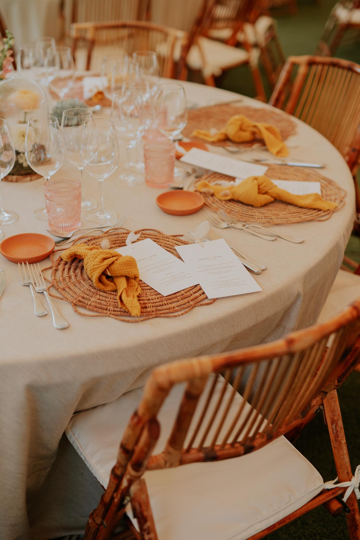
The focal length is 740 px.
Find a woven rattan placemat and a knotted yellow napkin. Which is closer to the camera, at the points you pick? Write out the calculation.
Woven rattan placemat: at (107, 302), depth ≈ 137.3 cm
Knotted yellow napkin: at (263, 194), depth ≈ 170.5 cm
Depths: 137.3 < 170.5
Answer: woven rattan placemat
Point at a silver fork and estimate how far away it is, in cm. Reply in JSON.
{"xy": [259, 227], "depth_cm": 160.1}
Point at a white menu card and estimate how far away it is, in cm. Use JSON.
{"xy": [223, 164], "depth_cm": 184.8}
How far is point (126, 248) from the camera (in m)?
1.50
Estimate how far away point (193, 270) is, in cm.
146.8
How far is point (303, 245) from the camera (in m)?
1.56
